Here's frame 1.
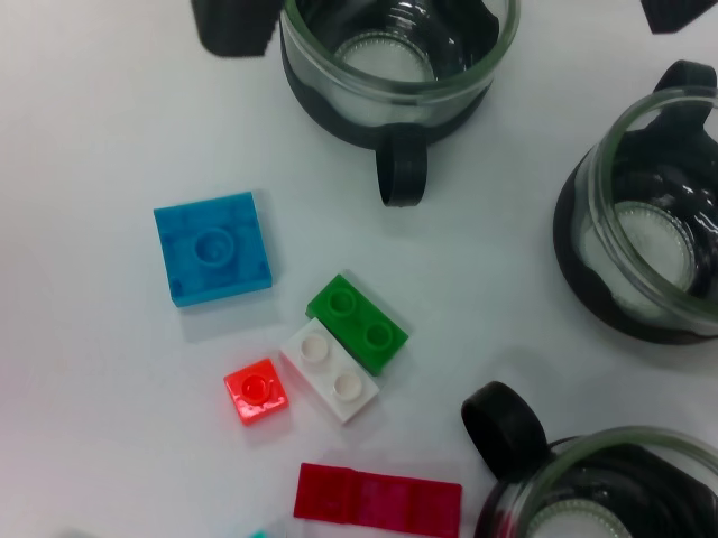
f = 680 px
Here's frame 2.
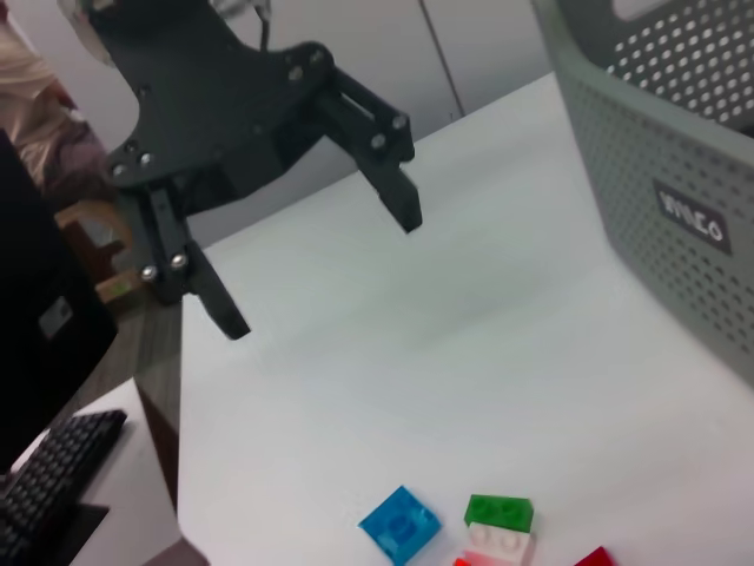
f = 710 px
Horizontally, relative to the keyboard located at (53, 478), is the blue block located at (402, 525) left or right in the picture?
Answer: Right.
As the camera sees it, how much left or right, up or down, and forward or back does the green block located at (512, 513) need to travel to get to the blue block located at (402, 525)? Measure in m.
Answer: 0.053 meters left, 0.012 meters down, 0.020 meters forward.
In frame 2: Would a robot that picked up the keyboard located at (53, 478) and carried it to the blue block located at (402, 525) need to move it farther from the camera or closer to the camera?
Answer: Closer.
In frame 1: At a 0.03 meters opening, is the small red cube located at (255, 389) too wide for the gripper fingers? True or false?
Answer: False.
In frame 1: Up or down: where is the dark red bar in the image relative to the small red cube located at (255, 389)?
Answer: Down.
